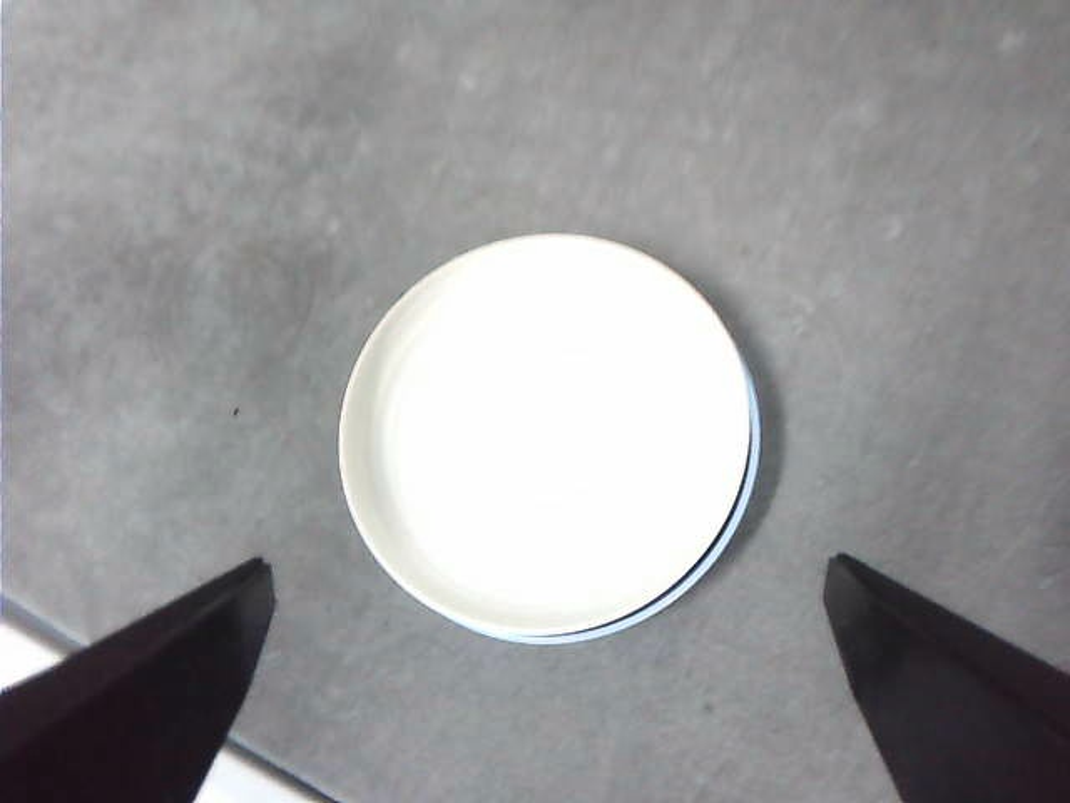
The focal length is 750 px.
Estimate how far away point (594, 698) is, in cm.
34.6
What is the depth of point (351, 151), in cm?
51.1
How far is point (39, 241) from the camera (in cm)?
55.7
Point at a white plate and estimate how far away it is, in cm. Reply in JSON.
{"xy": [544, 434], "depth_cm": 39.9}
